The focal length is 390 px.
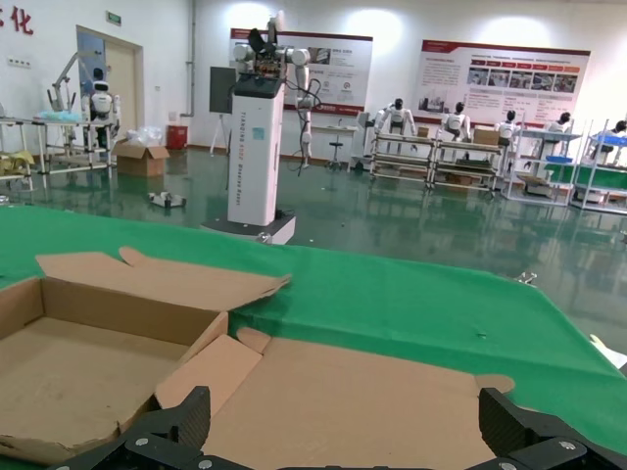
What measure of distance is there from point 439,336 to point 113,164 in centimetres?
570.1

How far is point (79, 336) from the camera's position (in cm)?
44.6

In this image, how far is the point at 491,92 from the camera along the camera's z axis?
608.8cm

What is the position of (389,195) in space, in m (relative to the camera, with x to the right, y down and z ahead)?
(1.002, -0.572, 5.226)

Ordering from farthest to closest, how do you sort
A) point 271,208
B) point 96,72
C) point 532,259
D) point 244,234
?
point 96,72 → point 532,259 → point 271,208 → point 244,234

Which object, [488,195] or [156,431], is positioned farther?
[488,195]

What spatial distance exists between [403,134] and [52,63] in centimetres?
496.0

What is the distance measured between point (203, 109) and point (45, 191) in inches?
139.27

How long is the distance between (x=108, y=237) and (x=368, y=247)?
2.67 m

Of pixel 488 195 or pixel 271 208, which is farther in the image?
pixel 488 195

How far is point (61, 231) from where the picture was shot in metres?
0.77

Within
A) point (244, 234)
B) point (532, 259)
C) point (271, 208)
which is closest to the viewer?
point (244, 234)

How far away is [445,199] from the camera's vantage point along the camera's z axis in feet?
17.57

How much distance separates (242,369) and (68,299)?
25.2cm

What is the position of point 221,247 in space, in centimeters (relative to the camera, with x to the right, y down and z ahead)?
(-19.0, 2.0, 77.9)

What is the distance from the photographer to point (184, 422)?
11.8 centimetres

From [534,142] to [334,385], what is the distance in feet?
21.53

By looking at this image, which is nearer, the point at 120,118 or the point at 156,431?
the point at 156,431

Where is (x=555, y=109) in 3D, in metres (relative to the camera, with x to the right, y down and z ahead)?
(3.794, -2.027, 5.997)

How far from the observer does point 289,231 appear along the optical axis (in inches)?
116.01

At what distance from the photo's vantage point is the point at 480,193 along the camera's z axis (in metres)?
5.85

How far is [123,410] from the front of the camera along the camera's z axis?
1.111ft

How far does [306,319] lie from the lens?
0.53 m
